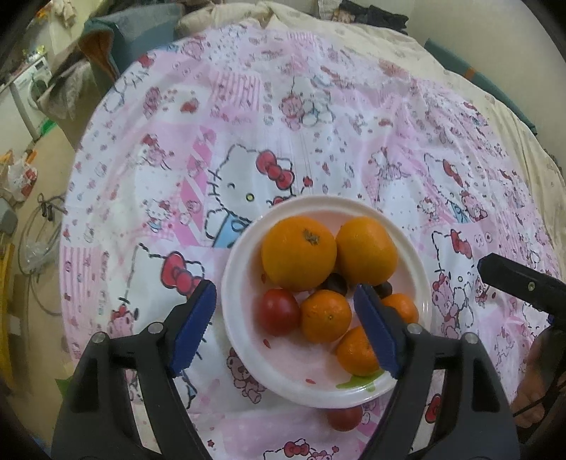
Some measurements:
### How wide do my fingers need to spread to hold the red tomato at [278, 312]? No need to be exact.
About 3 centimetres across.

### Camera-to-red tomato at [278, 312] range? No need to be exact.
Its depth is about 16 centimetres.

